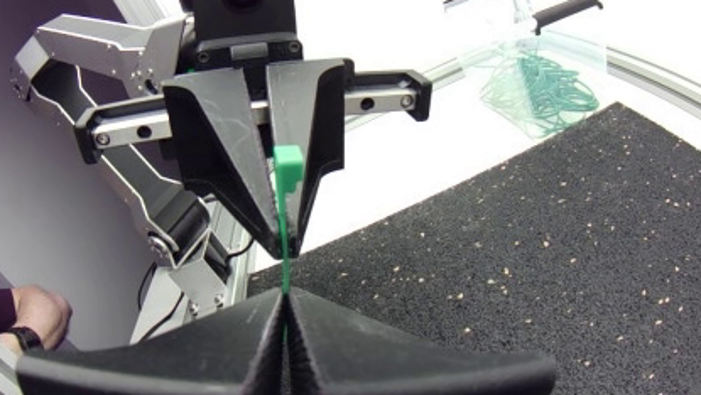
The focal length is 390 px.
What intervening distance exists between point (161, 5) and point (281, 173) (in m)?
0.733

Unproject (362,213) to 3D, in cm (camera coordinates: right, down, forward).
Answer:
(1.7, 2.2, 53.9)

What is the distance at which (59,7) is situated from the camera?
1673 mm

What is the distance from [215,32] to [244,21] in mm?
14

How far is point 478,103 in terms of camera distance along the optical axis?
0.649m

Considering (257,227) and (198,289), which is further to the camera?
(198,289)

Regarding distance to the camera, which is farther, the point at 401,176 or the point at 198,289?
the point at 401,176

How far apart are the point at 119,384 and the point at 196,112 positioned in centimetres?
11.3

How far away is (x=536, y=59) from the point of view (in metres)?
0.418

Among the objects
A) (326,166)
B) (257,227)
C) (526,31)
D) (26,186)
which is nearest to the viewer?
(257,227)

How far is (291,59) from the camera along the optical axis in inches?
6.28

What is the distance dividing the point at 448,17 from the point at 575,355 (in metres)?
0.567

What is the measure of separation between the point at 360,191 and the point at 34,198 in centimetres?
140.5

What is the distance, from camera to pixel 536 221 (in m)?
0.370

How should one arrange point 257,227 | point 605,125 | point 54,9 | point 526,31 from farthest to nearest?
point 54,9, point 605,125, point 526,31, point 257,227

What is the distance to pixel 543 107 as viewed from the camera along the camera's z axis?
0.453m

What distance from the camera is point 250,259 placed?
0.540m

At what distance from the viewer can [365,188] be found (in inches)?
23.29

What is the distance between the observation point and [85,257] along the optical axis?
4.432 ft

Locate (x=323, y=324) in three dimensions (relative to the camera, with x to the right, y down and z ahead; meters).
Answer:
(-0.005, 0.024, 0.069)

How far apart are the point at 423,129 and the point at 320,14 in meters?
0.310

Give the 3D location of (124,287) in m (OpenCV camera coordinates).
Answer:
(-1.042, 0.432, 1.534)

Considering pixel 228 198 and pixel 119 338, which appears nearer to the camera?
pixel 228 198
